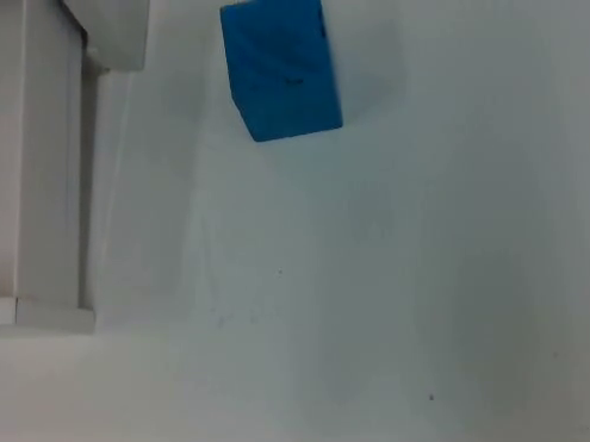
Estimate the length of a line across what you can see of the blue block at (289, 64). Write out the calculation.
Actual span ≈ 5.0 cm
Endpoints: (229, 75), (331, 58)
Span in pixels = √((331 − 229)² + (75 − 58)²) = 103 px
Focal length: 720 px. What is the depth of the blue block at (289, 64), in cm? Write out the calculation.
Depth = focal length × actual span ÷ span in pixels = 720 × 5.0 ÷ 103 = 35.0 cm
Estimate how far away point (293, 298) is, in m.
0.372
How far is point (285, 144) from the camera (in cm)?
39.3
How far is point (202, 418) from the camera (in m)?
0.361
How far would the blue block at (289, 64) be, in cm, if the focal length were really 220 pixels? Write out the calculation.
Depth = focal length × actual span ÷ span in pixels = 220 × 5.0 ÷ 103 = 10.7 cm
